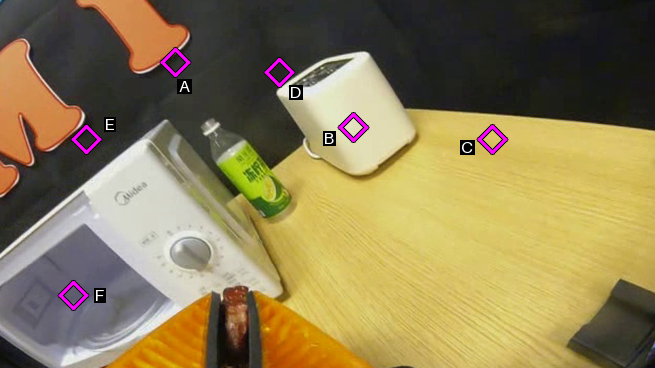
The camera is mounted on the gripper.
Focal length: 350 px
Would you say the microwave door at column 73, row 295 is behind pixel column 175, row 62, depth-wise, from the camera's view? no
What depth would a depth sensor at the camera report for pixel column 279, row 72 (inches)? Maybe 28.2 in.
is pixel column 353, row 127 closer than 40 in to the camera yes
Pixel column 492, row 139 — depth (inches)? That's 15.1 in.
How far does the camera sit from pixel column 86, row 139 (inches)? That's 22.9 in.
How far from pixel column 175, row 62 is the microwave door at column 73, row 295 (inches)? roughly 23.7 in
